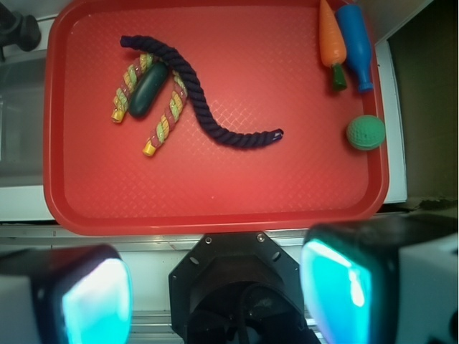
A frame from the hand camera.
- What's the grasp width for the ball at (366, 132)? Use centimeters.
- 4.1 centimeters
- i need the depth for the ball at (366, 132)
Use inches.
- 9.9 inches
